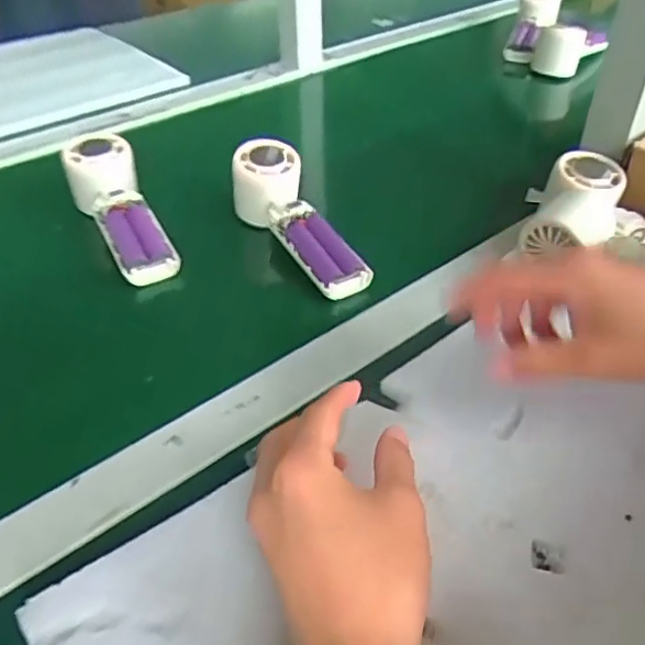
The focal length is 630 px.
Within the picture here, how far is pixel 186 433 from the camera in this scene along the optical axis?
1.245 ft

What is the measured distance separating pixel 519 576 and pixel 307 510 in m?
0.12

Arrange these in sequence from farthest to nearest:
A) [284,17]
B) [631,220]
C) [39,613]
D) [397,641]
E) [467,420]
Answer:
1. [284,17]
2. [631,220]
3. [467,420]
4. [39,613]
5. [397,641]

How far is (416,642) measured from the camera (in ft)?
0.76

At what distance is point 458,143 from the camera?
967mm

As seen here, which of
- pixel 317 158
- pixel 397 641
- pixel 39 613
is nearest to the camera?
pixel 397 641

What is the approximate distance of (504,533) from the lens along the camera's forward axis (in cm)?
32.4

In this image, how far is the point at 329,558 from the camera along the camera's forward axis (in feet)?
0.80

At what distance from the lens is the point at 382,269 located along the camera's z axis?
3.552ft

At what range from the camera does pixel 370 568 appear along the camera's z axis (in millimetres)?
243

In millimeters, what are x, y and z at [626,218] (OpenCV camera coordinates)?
(242, -83, 496)

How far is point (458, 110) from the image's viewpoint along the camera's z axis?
0.95 m

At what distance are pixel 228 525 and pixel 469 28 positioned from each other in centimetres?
94.0

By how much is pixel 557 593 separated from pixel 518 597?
19 millimetres

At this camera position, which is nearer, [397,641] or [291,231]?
[397,641]

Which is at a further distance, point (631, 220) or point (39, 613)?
point (631, 220)

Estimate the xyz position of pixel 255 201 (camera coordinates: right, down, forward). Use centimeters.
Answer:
(-5.5, -10.0, 52.4)

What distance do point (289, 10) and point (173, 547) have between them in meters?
0.68

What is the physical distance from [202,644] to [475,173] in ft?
2.86

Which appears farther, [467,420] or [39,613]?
[467,420]

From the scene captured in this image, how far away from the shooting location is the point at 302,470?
26.5 centimetres

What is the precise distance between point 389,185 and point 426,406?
0.66 meters

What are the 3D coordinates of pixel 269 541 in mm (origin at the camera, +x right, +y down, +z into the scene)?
(-21, 88, 256)
